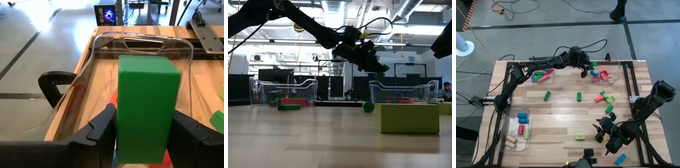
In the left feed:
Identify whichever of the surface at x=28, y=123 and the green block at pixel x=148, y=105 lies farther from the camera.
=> surface at x=28, y=123
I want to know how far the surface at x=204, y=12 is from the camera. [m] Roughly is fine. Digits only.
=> 2.34
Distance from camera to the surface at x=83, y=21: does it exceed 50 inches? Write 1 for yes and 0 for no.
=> 1
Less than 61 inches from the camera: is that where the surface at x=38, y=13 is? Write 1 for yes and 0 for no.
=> 0
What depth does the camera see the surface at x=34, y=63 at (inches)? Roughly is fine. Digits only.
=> 72
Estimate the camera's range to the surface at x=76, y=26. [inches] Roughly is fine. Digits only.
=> 95
